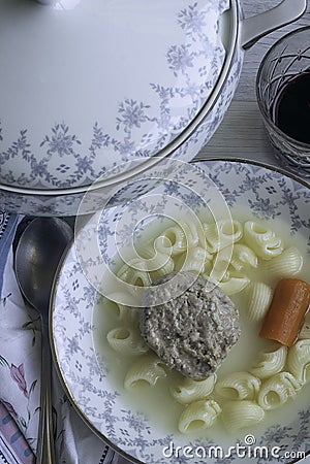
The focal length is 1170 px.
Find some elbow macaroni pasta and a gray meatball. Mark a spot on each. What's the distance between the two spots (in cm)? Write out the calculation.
Elbow macaroni pasta: at (192, 389), depth ≈ 84.1 cm
Gray meatball: at (190, 326), depth ≈ 83.4 cm
Difference in the image plane ≈ 4.6 cm
Depth difference = 84.1 - 83.4 = 0.7 cm
Straight-line distance = sqrt(difference in the image plane^2 + depth difference^2) = sqrt(4.6^2 + 0.7^2) = 4.7 cm
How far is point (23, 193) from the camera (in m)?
0.741
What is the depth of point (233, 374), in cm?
85.0
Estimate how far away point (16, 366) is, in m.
0.853
